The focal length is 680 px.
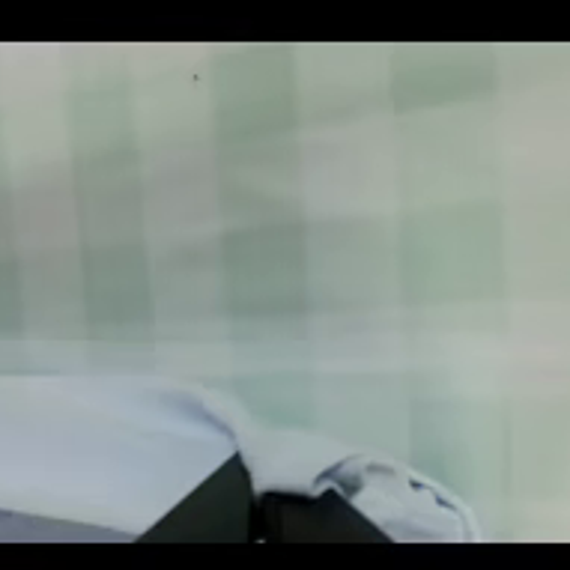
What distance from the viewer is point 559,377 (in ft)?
0.87

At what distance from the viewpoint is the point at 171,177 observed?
0.33m

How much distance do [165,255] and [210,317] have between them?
0.04m

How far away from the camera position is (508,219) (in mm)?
272

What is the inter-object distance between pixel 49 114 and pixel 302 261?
0.16 meters

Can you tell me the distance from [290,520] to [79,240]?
0.24 m

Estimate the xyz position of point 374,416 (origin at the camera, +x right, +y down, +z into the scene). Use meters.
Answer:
(0.039, 0.057, 0.293)

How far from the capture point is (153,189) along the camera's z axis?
0.33 metres

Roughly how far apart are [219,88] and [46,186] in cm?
10.8

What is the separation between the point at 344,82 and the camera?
0.968 ft

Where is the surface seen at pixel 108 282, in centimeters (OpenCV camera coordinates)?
(-8.8, -0.2, 34.0)

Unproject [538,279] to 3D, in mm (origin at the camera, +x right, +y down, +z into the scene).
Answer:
(97, -2, 268)

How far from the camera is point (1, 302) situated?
366 millimetres

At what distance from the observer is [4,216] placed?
14.29 inches

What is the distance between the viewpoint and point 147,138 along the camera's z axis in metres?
0.33

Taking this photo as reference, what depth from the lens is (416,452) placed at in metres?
0.29

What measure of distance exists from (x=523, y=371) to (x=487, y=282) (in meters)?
0.04

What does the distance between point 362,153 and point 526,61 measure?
0.07 m
